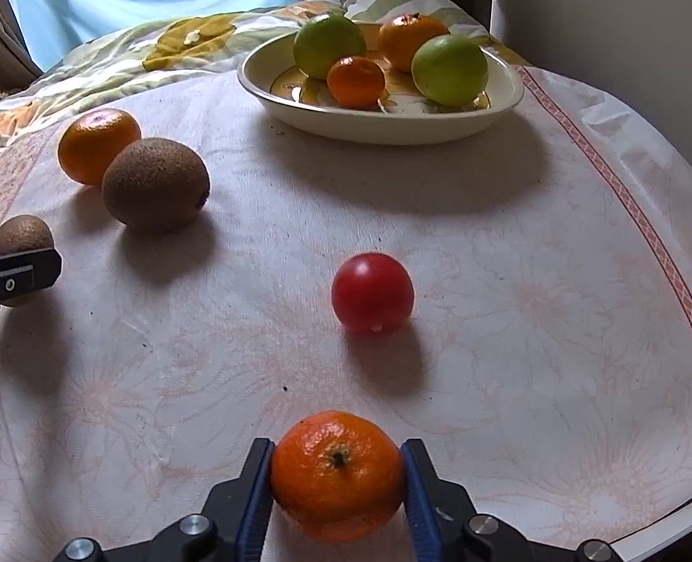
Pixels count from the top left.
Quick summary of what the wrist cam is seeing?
A gripper holds an orange citrus fruit over a cloth-covered table, with a red round item, brown kiwis, another orange fruit and a dish of green and orange fruit beyond.
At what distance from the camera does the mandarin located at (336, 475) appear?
approximately 3.5 inches
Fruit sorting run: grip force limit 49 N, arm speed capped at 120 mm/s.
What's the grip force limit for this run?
49 N
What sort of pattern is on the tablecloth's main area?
It has a faint pinkish floral print on a pale background.
